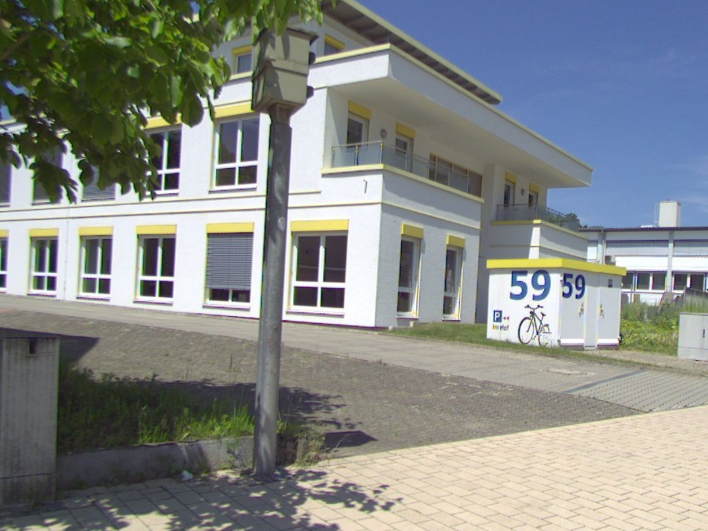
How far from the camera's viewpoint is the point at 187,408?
661 centimetres

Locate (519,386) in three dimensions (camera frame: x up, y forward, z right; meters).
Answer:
(-1.67, 9.69, 2.38)

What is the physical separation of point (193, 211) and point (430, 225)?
26.5 feet

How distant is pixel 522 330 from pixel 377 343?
388 centimetres

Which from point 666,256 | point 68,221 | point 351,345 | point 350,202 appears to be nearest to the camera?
point 351,345

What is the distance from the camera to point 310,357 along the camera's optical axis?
465 inches

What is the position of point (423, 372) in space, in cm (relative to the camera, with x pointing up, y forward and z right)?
(-159, 1062, 108)

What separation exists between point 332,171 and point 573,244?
1435 cm

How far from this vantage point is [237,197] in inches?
879

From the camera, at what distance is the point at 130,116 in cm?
430

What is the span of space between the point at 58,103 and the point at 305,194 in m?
16.5

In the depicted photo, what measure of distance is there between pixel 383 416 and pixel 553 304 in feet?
30.8

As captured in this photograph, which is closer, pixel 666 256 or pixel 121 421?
pixel 121 421

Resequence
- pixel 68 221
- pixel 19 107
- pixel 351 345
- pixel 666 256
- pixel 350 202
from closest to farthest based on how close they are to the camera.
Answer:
pixel 19 107
pixel 351 345
pixel 350 202
pixel 68 221
pixel 666 256

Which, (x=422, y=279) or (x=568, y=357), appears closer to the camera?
(x=568, y=357)

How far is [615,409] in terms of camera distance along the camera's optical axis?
8470 mm

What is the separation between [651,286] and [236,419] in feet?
161

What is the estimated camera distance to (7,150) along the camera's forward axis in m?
6.47

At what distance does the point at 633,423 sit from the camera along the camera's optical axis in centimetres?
773

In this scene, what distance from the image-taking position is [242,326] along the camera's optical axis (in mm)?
18271

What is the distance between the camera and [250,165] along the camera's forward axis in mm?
22650

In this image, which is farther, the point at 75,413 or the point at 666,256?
the point at 666,256

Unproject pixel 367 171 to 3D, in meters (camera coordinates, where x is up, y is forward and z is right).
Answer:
(2.44, 19.17, 0.40)
